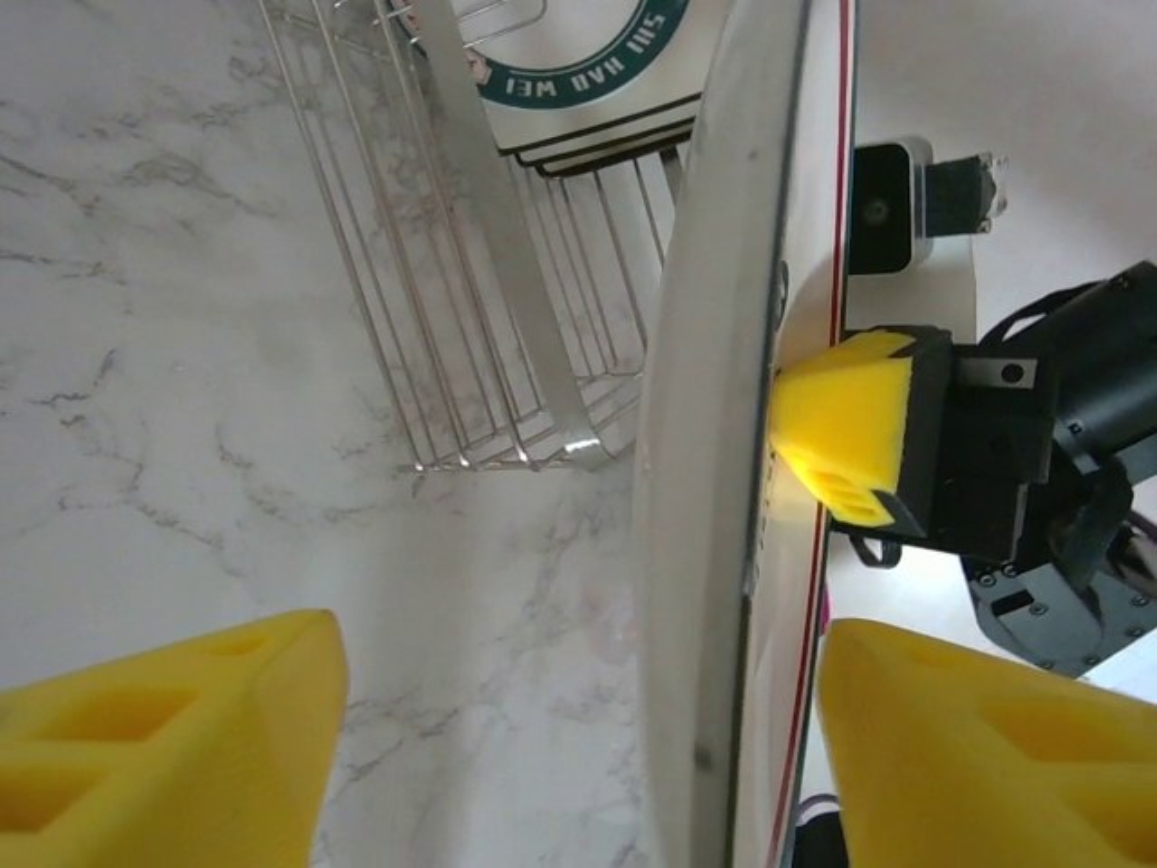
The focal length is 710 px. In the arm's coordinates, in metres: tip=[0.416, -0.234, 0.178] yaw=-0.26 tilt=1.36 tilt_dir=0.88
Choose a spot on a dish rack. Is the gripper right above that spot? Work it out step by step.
Dish rack: at (503, 281)
Where the gripper would land: (583, 651)
Error right in the picture: about 0.055 m (measured parallel to the ground, though from here the point appears left of the landing spot)
Error up in the picture: about 0.146 m
Picture right, in the arm's axes = (cos(yaw), sin(yaw)) = (cos(-0.26), sin(-0.26)) = (0.966, -0.257)
Picture up, in the arm's axes = (-sin(yaw), cos(yaw)) = (0.257, 0.966)
Move = error right * picture right + error up * picture up = 0.055 * (0.966, -0.257) + 0.146 * (0.257, 0.966) = (0.091, 0.127) m
Target = tip + move = (0.416, -0.234) + (0.091, 0.127) = (0.507, -0.107) m
Distance to move = sqrt(0.091^2 + 0.127^2) = 0.156 m
Lined up (within 0.02 m)? 0.156 >= 0.02, so no
